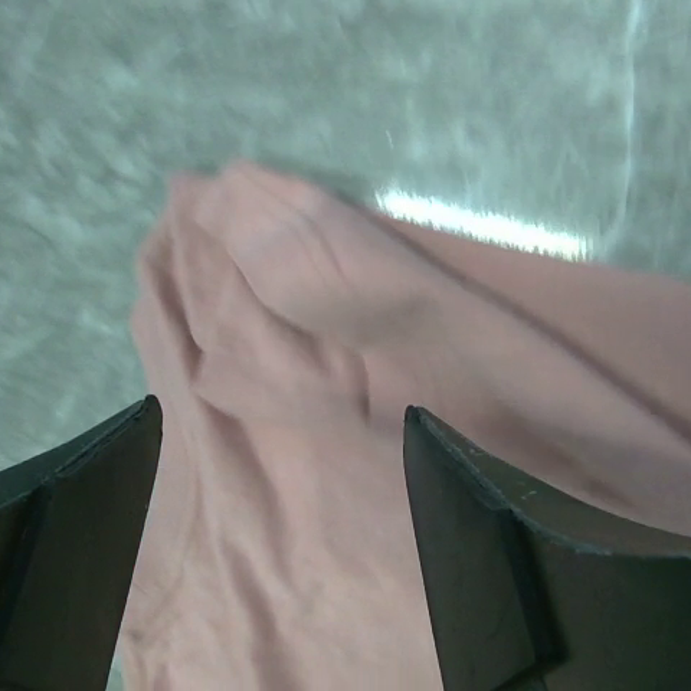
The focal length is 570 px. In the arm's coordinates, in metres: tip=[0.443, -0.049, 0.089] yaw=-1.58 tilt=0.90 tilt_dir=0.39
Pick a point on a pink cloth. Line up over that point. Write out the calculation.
Pink cloth: pixel (300, 315)
Going straight down, the gripper lands at: (369, 385)
Offset right in the image ≈ -0.022 m
Offset up in the image ≈ 0.026 m
Image right, in the arm's axes = (cos(yaw), sin(yaw)) = (cos(-1.58), sin(-1.58)) = (-0.009, -1.000)
Image up, in the arm's axes = (-sin(yaw), cos(yaw)) = (1.000, -0.009)
Move = offset right · image right + offset up · image up = -0.022 · (-0.009, -1.000) + 0.026 · (1.000, -0.009) = (0.026, 0.022) m
New position = tip + move = (0.443, -0.049) + (0.026, 0.022) = (0.469, -0.027) m
Distance to move = √(0.026² + 0.022²) = 0.034 m
Already lined up (within 0.02 m)? 0.034 ≥ 0.02, so no
